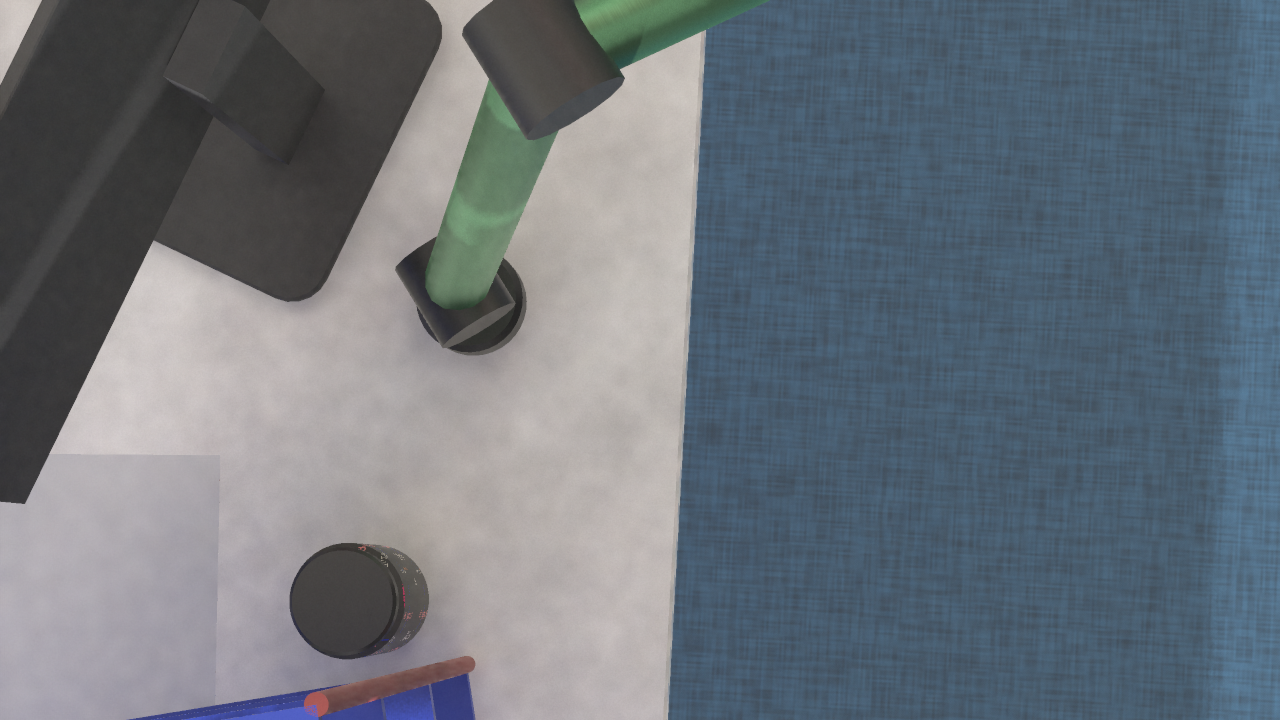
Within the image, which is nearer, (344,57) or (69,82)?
(69,82)

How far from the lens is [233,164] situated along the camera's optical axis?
6.019ft

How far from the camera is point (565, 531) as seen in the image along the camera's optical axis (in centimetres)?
181.4

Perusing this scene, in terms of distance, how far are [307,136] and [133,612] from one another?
1.087ft

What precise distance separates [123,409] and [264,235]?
0.484ft

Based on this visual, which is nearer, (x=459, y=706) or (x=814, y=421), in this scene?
(x=459, y=706)

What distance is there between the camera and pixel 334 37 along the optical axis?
1.837 metres

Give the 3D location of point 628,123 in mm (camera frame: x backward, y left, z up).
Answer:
(-1833, 8, 155)

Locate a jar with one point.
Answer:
(358,600)

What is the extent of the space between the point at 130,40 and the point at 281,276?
36.1 centimetres

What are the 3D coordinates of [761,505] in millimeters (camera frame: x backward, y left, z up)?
(-2527, -110, -132)

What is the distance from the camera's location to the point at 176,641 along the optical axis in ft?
5.978

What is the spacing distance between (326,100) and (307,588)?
344 mm

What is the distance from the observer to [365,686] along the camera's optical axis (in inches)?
53.23

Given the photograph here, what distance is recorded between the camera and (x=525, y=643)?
1810 millimetres

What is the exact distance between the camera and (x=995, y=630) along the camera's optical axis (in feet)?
8.226

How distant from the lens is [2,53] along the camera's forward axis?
6.099 feet

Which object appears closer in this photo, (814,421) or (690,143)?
(690,143)
